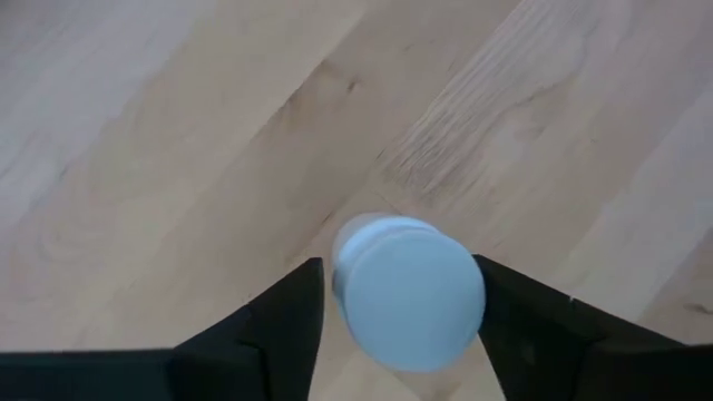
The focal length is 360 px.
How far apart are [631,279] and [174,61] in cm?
23.2

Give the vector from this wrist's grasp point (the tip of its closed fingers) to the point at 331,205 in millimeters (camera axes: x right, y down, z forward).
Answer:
(-22, -18, 50)

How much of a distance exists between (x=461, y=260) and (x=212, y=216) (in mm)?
111

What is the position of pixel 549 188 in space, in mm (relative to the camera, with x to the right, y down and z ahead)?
(89, -7, 168)

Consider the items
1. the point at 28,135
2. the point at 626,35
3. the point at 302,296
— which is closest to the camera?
the point at 302,296

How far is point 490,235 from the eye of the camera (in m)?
0.166

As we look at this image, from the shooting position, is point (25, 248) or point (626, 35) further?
point (626, 35)

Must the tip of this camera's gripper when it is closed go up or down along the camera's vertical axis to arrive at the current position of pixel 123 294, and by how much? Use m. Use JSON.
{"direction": "down", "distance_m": 0.020}

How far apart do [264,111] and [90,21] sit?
0.264ft

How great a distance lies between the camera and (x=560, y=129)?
16.8cm

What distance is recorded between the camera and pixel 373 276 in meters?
0.088

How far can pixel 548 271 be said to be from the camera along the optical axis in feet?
0.553

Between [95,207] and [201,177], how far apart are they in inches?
1.80

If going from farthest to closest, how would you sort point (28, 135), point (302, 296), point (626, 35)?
point (626, 35) > point (28, 135) > point (302, 296)

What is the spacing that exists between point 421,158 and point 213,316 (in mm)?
115

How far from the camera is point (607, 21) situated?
16.9 cm

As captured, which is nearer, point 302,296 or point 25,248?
point 302,296

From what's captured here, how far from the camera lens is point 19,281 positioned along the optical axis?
149mm

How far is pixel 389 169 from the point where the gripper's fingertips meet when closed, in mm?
62

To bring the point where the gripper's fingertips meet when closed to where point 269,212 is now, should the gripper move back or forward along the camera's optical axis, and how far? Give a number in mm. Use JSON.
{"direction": "forward", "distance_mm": 48}

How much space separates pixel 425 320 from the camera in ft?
0.293

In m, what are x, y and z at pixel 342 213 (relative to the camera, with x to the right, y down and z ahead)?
(-0.007, 0.004, 0.160)

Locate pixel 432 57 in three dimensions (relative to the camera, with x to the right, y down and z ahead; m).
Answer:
(0.033, -0.066, 0.162)

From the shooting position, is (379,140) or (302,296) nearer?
(302,296)

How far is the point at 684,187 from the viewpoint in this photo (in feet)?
0.569

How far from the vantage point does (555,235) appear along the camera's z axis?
168mm

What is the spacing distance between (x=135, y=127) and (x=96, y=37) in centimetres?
4.1
